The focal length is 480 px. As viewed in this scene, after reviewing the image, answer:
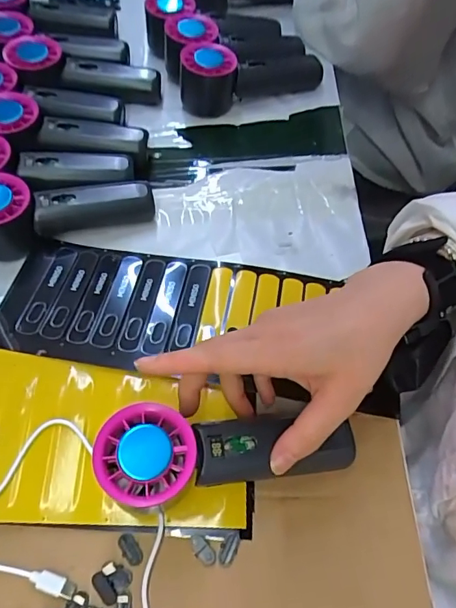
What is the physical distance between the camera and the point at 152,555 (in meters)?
0.29

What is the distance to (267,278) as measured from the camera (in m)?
0.40

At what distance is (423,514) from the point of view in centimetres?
31.7

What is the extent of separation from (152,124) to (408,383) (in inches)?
14.50

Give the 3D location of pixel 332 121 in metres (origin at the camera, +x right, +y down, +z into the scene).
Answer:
(0.119, -0.208, 0.545)

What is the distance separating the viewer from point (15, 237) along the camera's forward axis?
0.39 meters

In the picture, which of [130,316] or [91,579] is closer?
[91,579]

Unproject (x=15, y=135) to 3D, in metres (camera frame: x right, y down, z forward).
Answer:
(-0.192, -0.152, 0.431)

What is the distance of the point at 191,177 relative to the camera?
472 millimetres

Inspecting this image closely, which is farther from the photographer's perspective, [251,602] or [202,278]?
[202,278]

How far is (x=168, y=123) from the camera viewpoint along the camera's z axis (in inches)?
20.02

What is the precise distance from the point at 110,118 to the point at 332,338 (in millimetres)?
346

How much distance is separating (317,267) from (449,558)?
0.752 ft

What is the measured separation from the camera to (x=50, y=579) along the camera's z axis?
0.939 ft

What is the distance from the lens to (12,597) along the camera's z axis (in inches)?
11.28

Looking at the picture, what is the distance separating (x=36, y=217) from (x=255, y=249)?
0.616 ft

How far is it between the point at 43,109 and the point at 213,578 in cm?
43.1

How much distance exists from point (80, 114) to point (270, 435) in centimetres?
36.3

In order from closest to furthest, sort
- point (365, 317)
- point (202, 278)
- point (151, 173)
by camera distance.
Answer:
point (365, 317)
point (202, 278)
point (151, 173)

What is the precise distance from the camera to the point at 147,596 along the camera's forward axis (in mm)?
282

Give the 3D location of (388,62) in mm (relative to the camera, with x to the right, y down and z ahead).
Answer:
(183, -275, 544)

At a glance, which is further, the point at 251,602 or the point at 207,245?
the point at 207,245

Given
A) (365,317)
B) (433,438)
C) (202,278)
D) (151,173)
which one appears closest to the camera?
(365,317)
